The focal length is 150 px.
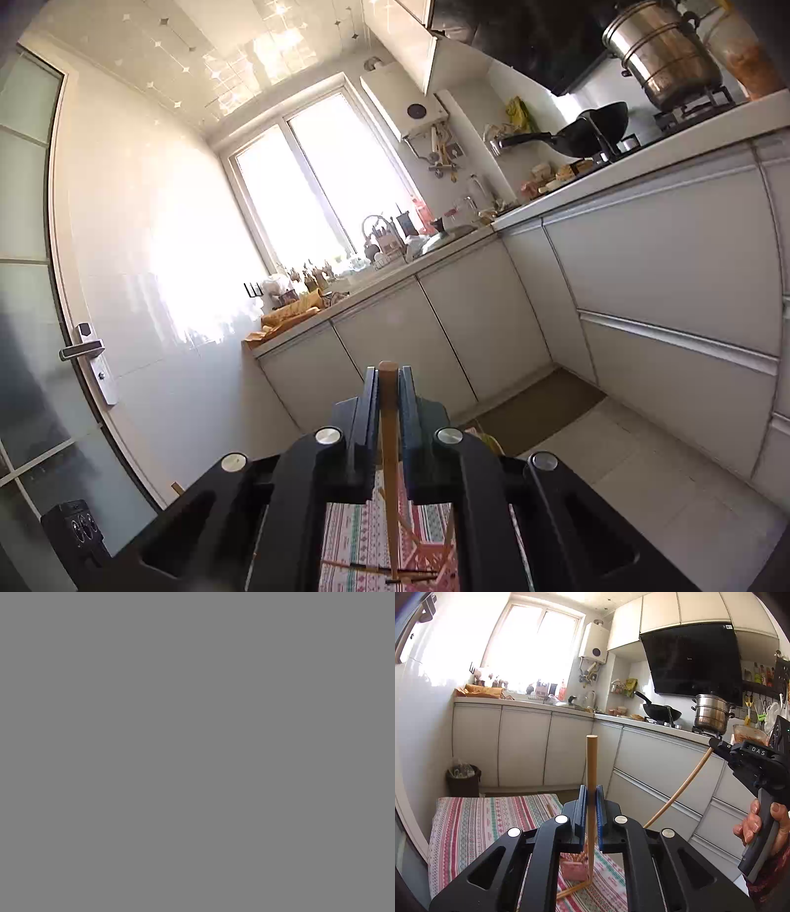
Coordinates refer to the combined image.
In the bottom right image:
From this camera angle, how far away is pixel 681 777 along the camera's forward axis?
690 millimetres

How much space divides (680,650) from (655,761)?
94.3 cm

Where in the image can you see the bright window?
(533, 641)

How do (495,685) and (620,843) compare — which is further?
(495,685)

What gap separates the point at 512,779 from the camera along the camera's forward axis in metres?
1.12

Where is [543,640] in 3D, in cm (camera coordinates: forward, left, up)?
(142.1, 59.4, 139.1)

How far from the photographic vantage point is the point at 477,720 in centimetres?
83.9

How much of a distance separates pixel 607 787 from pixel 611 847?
1150 mm

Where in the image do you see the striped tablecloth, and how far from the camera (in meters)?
(476, 826), 0.383 meters

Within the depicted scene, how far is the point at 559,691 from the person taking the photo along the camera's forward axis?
166.8 centimetres

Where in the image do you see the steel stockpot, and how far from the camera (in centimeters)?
(712,714), 68.8 centimeters

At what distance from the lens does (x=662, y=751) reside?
796 mm

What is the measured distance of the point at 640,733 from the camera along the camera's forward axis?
0.93 m

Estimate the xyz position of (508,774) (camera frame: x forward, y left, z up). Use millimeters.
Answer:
(1088, 673, -173)

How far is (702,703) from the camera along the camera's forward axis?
73.8 cm

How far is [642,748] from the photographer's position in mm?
920

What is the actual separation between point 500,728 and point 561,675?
1.08 meters

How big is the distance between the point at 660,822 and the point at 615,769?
0.51 m

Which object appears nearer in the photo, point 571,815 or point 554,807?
point 571,815

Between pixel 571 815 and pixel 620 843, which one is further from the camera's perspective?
pixel 571 815
